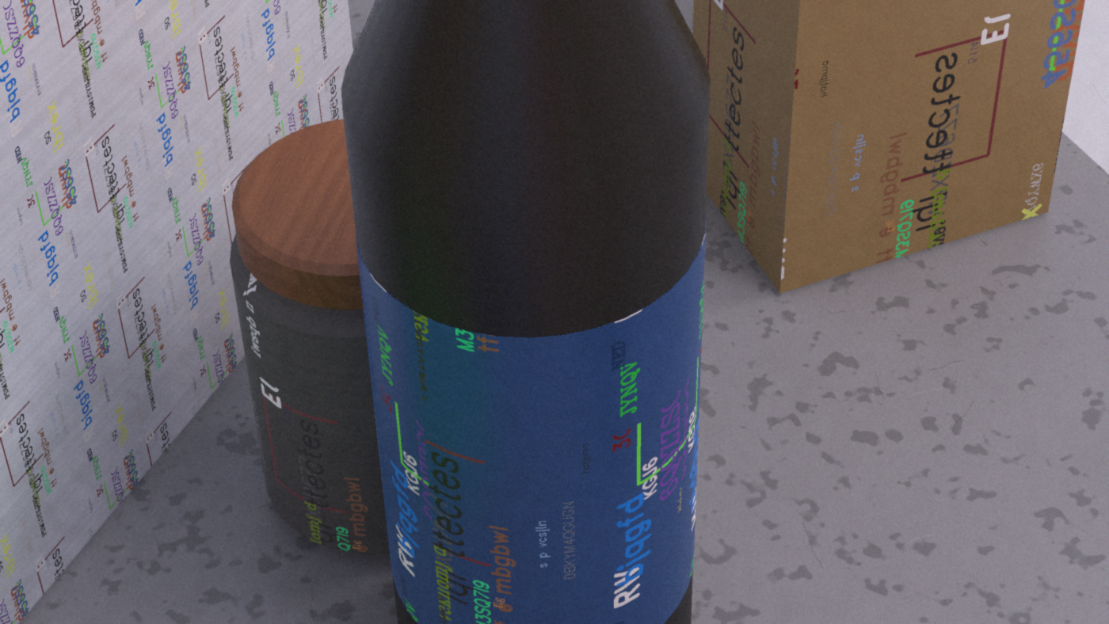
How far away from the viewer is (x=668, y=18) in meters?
0.434

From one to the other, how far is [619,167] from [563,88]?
0.066ft

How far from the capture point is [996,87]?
656 millimetres

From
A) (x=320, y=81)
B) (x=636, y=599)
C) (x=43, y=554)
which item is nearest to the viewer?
(x=636, y=599)

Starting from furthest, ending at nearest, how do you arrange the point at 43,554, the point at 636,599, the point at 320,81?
the point at 320,81, the point at 43,554, the point at 636,599

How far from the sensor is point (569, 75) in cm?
41.7

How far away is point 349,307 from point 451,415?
7.7cm

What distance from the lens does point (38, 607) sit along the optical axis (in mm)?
592

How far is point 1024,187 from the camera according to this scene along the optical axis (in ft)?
2.264

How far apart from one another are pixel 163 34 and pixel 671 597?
19.5 cm

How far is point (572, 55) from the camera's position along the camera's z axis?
0.416 m

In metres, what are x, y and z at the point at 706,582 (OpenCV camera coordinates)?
(0.041, 0.073, 0.594)

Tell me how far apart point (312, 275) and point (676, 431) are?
0.332 ft

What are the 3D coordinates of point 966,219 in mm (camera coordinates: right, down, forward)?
(129, -29, 689)

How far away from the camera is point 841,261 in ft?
2.226

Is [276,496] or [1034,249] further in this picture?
[1034,249]

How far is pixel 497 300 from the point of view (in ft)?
1.450

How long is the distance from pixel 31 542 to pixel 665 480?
18.5cm

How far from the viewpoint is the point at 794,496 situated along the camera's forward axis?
0.616m

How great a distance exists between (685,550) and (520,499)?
63 mm

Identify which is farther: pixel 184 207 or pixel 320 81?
pixel 320 81

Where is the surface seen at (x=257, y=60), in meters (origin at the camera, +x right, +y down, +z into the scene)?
(-0.083, -0.071, 0.616)
